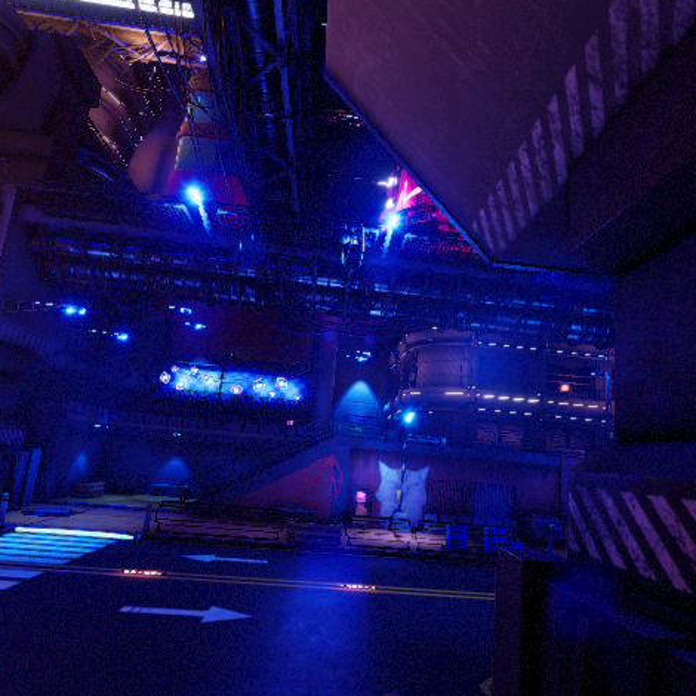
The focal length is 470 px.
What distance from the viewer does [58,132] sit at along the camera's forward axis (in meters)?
29.5

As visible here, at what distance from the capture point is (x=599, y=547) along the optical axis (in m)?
4.41

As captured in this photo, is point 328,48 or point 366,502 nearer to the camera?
point 328,48

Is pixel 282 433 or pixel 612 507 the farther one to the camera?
pixel 282 433

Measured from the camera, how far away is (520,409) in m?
32.2

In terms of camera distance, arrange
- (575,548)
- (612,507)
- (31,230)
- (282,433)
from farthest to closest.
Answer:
1. (282,433)
2. (31,230)
3. (575,548)
4. (612,507)

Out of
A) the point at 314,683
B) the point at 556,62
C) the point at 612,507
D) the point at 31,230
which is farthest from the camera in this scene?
the point at 31,230

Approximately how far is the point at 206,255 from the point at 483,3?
709 inches

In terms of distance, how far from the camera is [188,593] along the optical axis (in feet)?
39.7

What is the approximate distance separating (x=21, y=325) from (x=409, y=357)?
2605cm

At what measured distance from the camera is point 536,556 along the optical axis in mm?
5129

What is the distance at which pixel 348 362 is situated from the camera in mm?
46541

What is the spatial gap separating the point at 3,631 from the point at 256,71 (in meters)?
14.7

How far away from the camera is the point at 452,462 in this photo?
26.1 meters

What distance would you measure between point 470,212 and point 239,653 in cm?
916

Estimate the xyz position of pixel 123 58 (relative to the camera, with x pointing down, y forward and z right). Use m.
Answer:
(-29.73, 51.52, -23.04)

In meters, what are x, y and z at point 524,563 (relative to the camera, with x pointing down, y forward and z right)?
(2.28, 4.82, 1.88)

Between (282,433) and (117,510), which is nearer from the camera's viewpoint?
(117,510)

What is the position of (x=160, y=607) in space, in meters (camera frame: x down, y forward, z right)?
(6.06, 10.86, -4.33)

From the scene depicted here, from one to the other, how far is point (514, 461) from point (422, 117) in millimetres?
22348

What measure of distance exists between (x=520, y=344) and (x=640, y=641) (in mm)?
32085

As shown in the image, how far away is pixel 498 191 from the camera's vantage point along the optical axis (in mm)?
7447

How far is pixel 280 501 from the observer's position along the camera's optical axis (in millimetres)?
24858
